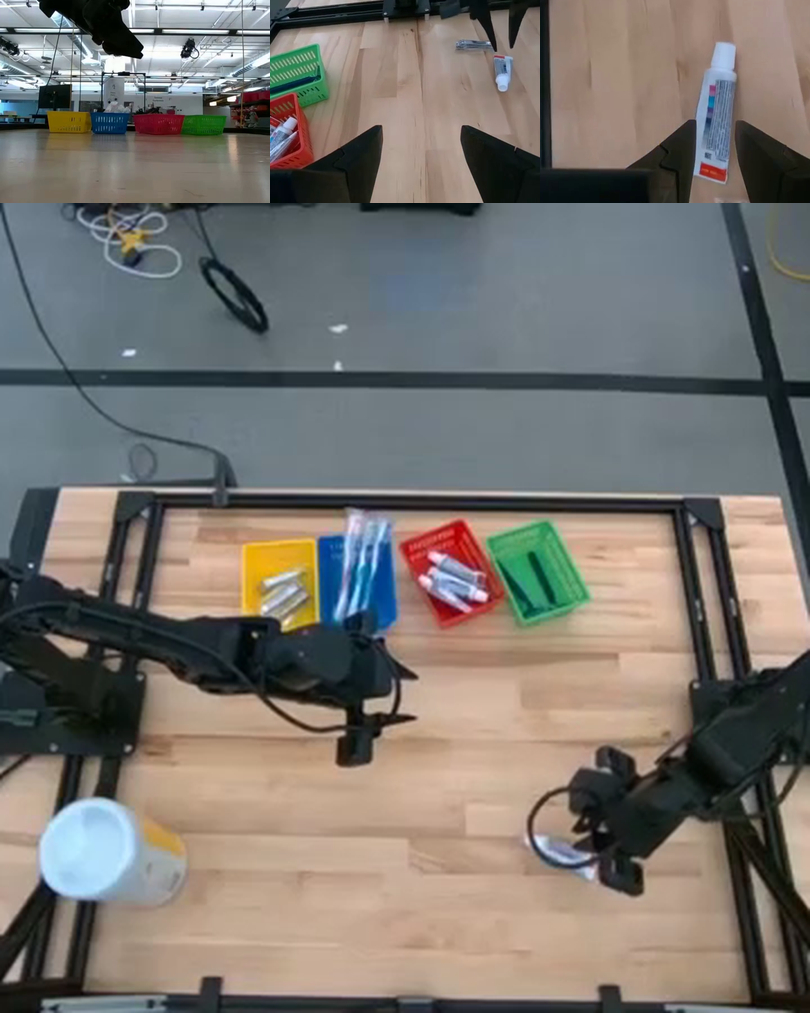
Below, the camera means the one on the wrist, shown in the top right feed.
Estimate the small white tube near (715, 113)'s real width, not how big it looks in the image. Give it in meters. The small white tube near (715, 113) measures 0.025 m across.
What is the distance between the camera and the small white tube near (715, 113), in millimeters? Measured from the camera, the small white tube near (715, 113) is 148 mm away.
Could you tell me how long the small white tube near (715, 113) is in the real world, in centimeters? The longest measurement of the small white tube near (715, 113) is around 10.1 cm.
